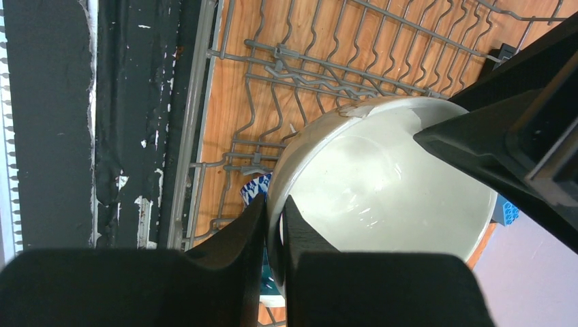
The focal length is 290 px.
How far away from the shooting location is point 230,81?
29.5 centimetres

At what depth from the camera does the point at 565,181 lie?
0.061 meters

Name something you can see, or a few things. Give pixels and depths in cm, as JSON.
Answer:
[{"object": "bowl", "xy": [382, 184], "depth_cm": 18.5}]

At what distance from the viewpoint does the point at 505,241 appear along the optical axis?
676mm

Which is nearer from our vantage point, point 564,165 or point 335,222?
point 564,165

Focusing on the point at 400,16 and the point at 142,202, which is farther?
the point at 400,16

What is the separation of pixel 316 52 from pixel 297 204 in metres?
0.207

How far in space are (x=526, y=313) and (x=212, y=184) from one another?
29.17 inches

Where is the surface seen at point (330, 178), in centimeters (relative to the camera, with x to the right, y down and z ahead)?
(2.7, 1.0, 18.2)

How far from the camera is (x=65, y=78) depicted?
23.3 cm

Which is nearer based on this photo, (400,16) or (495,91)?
(495,91)

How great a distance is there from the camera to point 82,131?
253mm

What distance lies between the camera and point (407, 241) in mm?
178

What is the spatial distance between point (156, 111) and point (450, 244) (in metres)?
0.261

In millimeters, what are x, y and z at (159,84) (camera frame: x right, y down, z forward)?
(-116, -71, 268)

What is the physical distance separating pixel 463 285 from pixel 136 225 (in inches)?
13.29

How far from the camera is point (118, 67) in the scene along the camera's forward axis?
9.81 inches

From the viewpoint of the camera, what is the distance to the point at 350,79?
35.3 centimetres
